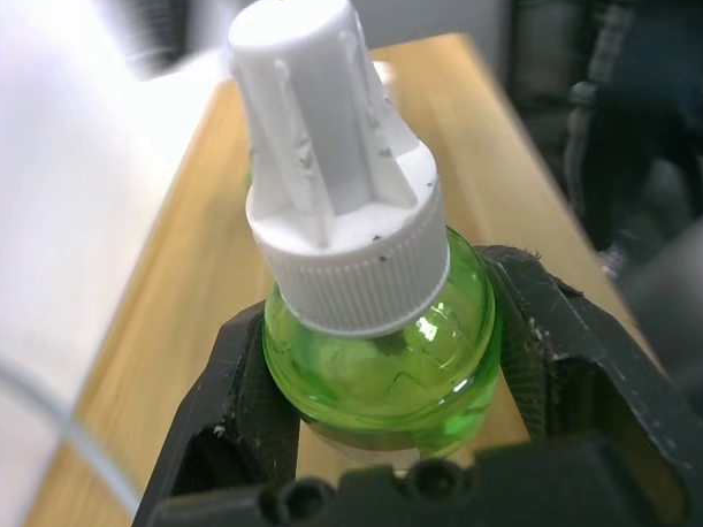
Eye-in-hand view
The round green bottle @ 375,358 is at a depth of 7.0 centimetres.
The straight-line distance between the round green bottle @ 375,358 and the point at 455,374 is 1.3 centimetres.
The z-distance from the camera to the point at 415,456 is 7.8 centimetres.
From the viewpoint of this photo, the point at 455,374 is 7.2 centimetres away.
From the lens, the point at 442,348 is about 7.1 centimetres away.
